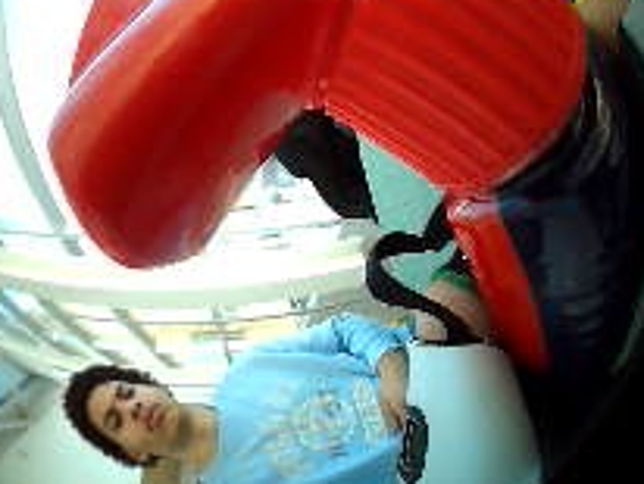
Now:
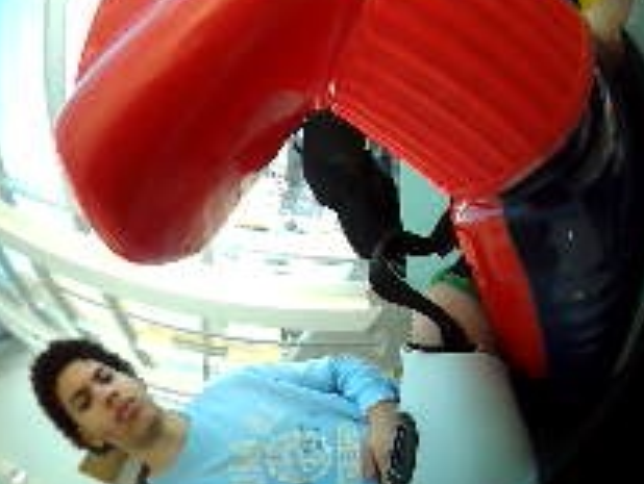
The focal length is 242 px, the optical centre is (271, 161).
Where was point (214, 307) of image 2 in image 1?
[220, 295]
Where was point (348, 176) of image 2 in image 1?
[315, 144]
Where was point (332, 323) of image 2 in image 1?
[334, 283]
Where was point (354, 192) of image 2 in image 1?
[324, 158]
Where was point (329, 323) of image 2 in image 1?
[331, 284]
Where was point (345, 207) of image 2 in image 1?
[319, 174]
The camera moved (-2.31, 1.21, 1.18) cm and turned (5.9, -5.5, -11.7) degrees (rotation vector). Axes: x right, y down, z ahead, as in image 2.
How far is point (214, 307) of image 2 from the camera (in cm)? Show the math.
Same point in image 1: (220, 295)
Lens distortion: too large to triangulate
Depth ≈ 124.5 cm
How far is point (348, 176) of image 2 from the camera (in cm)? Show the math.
Same point in image 1: (315, 144)
Lens distortion: small
With the camera's turn undone = (315, 144) rotated by (-5.9, 5.5, 11.7) degrees = (339, 181)
Shift in x = 339 − 348 = -9 px, too small to triangulate
Depth ≈ 65.8 cm
